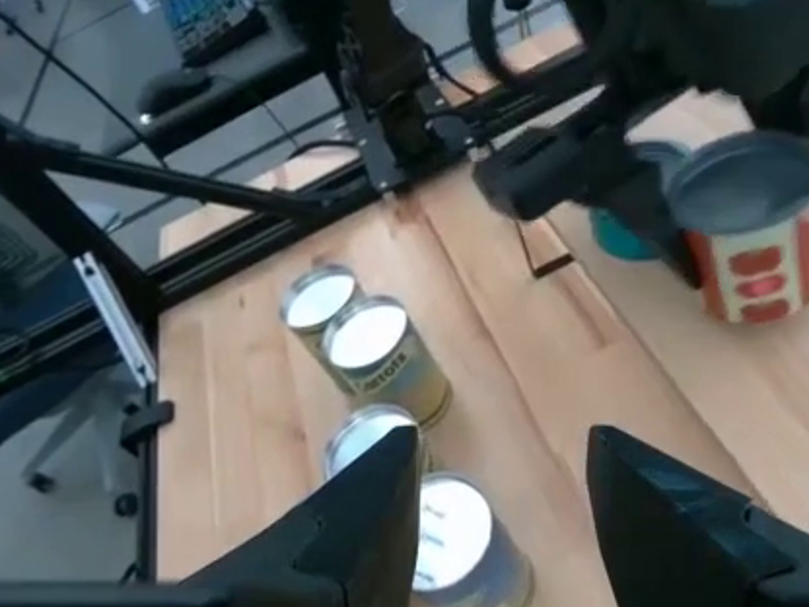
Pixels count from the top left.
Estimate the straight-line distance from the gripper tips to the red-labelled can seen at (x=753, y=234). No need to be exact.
188 millimetres
